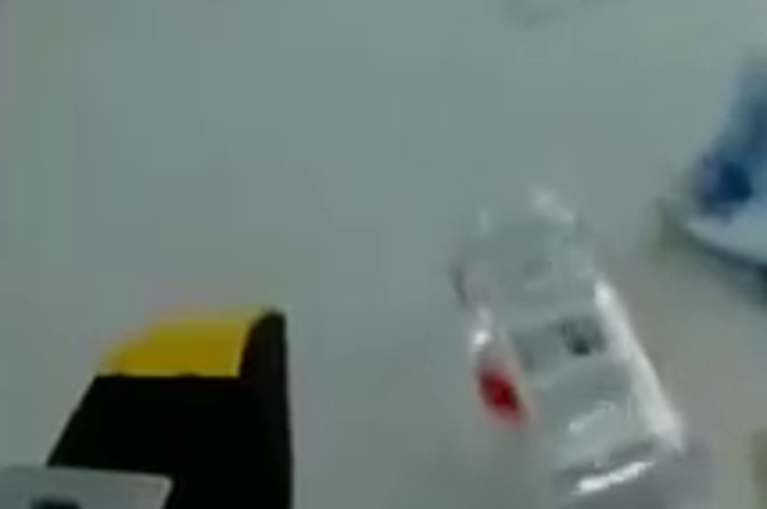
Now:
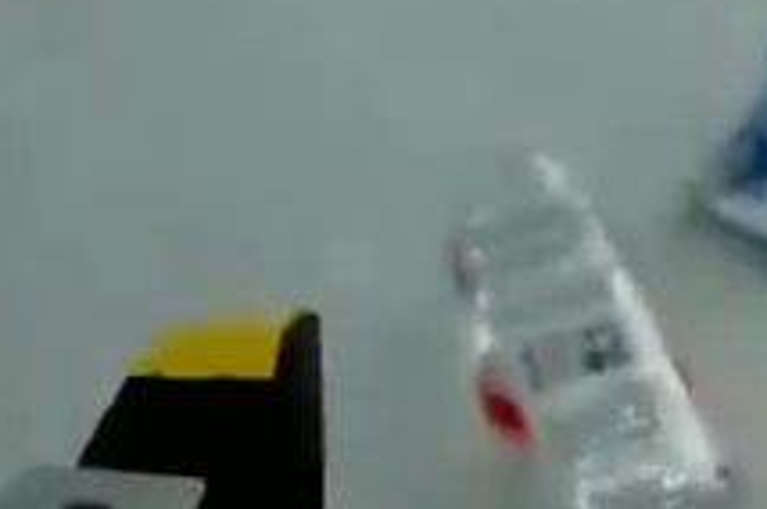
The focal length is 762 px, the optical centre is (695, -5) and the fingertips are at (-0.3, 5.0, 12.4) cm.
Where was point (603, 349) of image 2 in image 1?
[586, 338]
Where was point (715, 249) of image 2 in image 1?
[688, 267]
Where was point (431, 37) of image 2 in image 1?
[428, 86]
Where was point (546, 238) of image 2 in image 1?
[535, 250]
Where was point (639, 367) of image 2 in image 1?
[616, 352]
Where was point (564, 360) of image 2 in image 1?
[552, 347]
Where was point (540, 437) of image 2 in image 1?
[531, 413]
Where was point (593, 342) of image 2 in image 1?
[577, 332]
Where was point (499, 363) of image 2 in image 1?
[495, 352]
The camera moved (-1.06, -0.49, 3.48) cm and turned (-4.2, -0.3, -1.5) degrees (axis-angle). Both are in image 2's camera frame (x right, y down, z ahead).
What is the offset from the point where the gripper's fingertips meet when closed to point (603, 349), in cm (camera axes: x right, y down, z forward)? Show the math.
Match in image 1: (586, 338)
Lens distortion: large, but it mostly cancels out here
With the camera's turn undone = (586, 338) rotated by (4.2, 0.3, 1.5) degrees = (585, 270)
Disparity in y = 270 - 349 = -79 px
Pixels from centre = 270 - (-5) = 275 px
Depth = (focal length × move down - pixels from centre × move ahead) / disparity = (762 × (-0.49) - 275 × 3.48) / (-79) = (-373.38 - 957) / (-79) = -1330.38 / (-79) = 16.8 cm
Right of the camera ≈ -2.2 cm
Down from the camera ≈ 8.5 cm
From the fingertips = (right, down, depth) - fingertips = (-2.2, 8.5, 16.8) - (-0.3, 5.0, 12.4) = (-1.9, 3.5, 4.4) cm
Is that point where the fingertips would close? no
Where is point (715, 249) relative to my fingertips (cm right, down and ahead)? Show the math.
Match in image 1: (688, 267)
Lens distortion: too large to triangulate
Depth by eye ≈ 25.2 cm
Right of the camera ≈ 0.7 cm
Down from the camera ≈ 8.7 cm
From the fingertips = (right, down, depth) - fingertips = (0.7, 8.7, 25.2) - (-0.3, 5.0, 12.4) = (1.0, 3.7, 12.8) cm
Is that point where the fingertips would close? no
